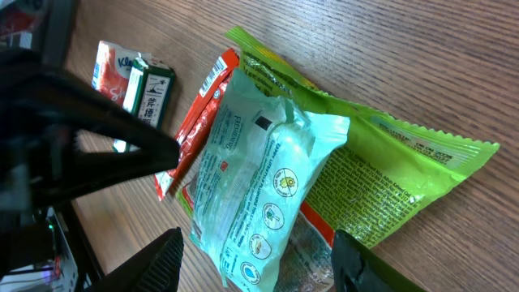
- In mm, what are the coordinates of the green packet in a camera-aligned frame (x right, y down, z forward) whose origin is the gripper's fingertip point?
= (66, -27, 23)
- In the camera frame (x right, y down, z forward), what are the coordinates of the white label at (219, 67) if the origin is placed at the point where the gripper's fingertips meet? Use mm.
= (-30, -96, 113)
